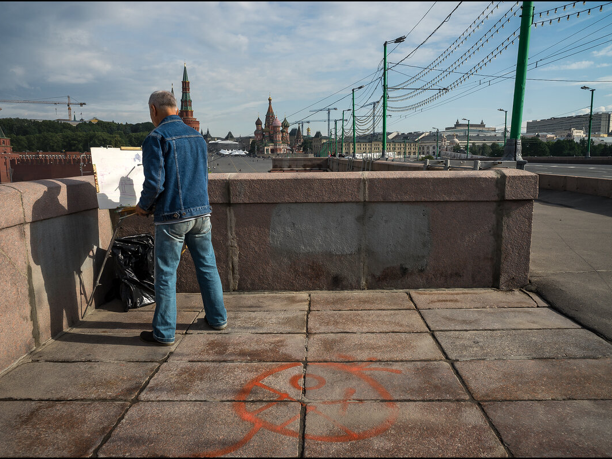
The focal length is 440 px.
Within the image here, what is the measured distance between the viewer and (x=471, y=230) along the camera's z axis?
4523 mm

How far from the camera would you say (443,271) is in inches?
181

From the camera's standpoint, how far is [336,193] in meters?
4.47

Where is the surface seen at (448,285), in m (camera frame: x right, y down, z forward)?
(1.52, 0.59, 4.62)

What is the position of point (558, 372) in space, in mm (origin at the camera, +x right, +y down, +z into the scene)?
(1682, 952, 2874)

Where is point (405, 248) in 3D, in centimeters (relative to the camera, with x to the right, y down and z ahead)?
(104, 20, 458)

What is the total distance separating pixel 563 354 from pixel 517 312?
89cm

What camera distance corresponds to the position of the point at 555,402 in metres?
2.55

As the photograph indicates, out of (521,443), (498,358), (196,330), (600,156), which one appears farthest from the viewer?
(600,156)

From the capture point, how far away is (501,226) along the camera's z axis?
4499 mm

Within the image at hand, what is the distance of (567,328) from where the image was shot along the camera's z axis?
360 cm

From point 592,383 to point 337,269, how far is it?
96.7 inches

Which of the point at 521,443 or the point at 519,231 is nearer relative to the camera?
the point at 521,443

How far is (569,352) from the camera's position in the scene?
3.16 metres

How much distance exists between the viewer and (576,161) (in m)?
42.2

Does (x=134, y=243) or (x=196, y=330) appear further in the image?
(x=134, y=243)

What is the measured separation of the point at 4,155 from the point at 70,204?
2820 mm

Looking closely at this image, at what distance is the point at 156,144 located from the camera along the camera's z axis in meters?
3.31

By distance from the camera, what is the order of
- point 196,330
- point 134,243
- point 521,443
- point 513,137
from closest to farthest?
point 521,443 → point 196,330 → point 134,243 → point 513,137

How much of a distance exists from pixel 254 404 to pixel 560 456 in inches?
63.3

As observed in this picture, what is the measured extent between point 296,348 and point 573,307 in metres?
2.64

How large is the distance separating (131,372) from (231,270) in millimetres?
1732

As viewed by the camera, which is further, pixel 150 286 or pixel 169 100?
pixel 150 286
